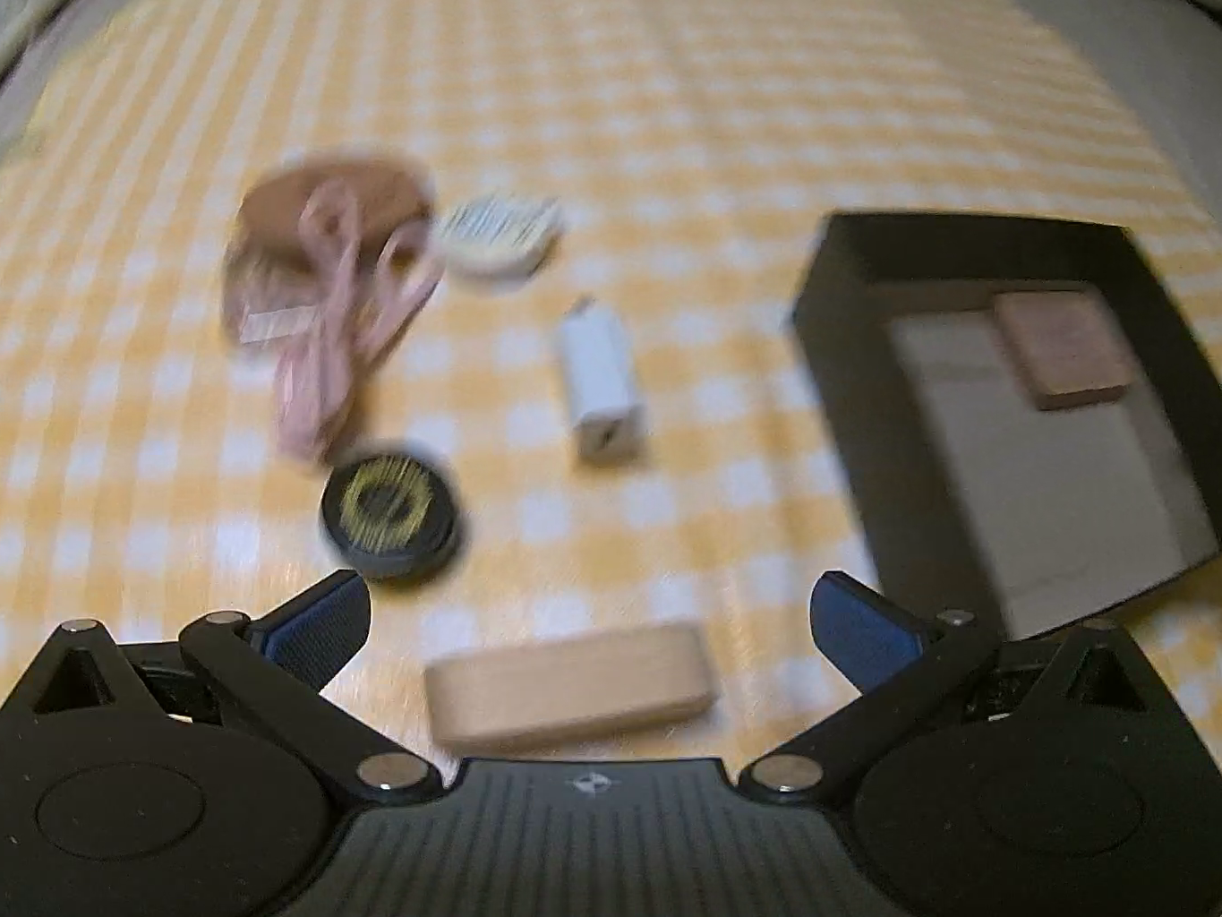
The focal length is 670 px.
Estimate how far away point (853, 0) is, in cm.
48.0
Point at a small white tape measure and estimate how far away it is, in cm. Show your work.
Position in the image: (490, 234)
Opposite edges: (436, 235), (558, 235)
Apparent span = 558 - 436 = 122 px
Real span ~ 5.7 cm
Distance = focal length * real span / apparent span = 670 * 5.7 / 122 = 31.3 cm
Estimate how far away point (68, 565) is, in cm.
20.2
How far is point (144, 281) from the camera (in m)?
0.28
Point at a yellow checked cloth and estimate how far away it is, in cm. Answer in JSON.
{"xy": [72, 432], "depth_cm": 23.1}
